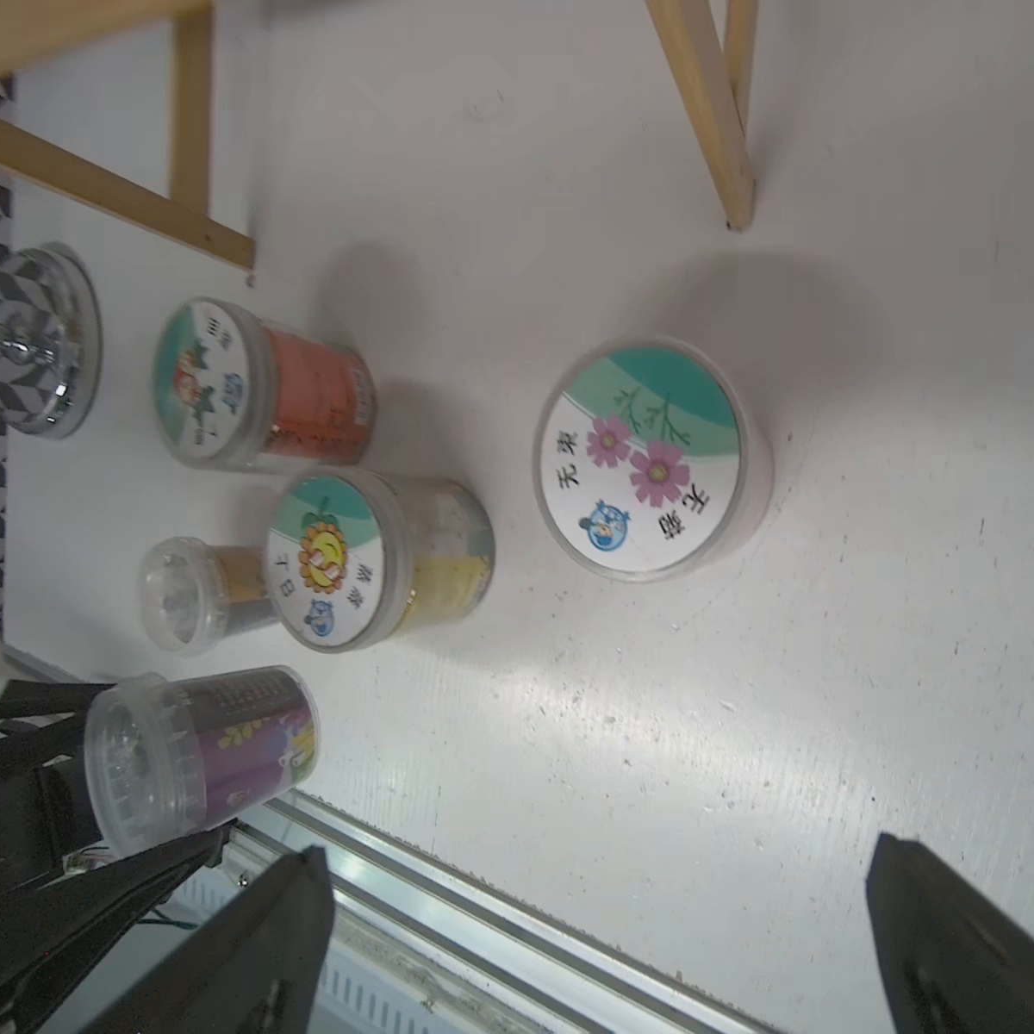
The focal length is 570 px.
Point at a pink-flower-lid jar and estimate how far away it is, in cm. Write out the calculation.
Location: (652, 450)
Edge pixels: (583, 360), (705, 562)
Size in pixels = √((705 − 583)² + (562 − 360)²) = 236 px
Physical size ≈ 8.0 cm
Distance = focal length × physical size / size in pixels = 570 × 8.0 / 236 = 19.3 cm
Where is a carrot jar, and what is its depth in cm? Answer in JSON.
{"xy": [262, 396], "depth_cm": 28.9}
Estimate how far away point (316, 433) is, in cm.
32.5
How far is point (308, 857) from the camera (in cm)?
9.1
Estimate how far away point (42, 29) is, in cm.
17.9
